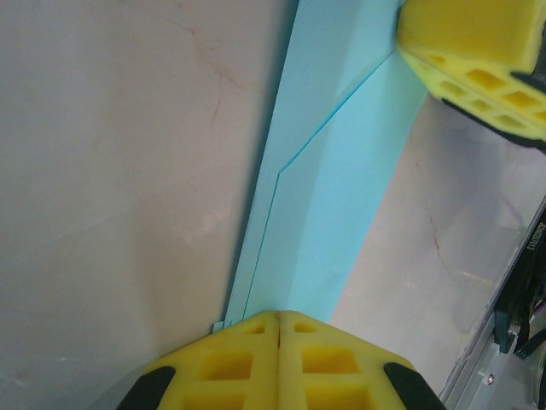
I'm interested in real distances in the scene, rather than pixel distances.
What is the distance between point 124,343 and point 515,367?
0.511 meters

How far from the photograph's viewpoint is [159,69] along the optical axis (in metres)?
0.060

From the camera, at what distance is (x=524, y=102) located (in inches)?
3.82

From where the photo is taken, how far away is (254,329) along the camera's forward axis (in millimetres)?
81

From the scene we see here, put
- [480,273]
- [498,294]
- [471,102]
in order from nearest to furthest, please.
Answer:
[471,102] → [480,273] → [498,294]

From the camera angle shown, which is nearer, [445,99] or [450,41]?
[450,41]

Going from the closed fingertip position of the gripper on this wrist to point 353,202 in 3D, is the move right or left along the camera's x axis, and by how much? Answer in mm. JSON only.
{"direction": "right", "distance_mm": 24}

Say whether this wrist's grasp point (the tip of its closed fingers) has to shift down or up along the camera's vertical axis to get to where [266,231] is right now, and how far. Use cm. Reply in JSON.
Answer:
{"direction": "up", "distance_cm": 2.8}

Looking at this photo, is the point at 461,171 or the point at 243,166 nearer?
the point at 243,166

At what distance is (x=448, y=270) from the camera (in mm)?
184

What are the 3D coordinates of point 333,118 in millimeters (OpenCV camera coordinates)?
(17, -24, 93)

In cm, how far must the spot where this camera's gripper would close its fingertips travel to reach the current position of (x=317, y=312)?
1.9

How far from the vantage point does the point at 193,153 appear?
0.068 m

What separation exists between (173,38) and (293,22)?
0.103 feet

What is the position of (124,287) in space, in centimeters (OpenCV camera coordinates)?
(-2.8, 1.6, 6.3)

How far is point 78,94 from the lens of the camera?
0.172 feet

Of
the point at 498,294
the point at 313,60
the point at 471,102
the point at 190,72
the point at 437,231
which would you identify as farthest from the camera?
the point at 498,294

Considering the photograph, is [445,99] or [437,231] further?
[437,231]

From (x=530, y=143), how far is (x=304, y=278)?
0.320ft

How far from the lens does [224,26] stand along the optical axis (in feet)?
0.220

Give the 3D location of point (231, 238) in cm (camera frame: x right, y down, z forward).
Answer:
(-1.0, 0.8, 7.8)

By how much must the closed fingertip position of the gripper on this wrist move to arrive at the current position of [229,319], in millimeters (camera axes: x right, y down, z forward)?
(-12, -7, -11)

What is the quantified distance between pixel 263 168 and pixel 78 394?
5.8cm

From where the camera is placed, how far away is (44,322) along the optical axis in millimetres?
55

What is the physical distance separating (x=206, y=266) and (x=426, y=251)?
4.77 inches

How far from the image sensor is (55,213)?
53mm

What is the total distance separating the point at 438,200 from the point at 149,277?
13.7cm
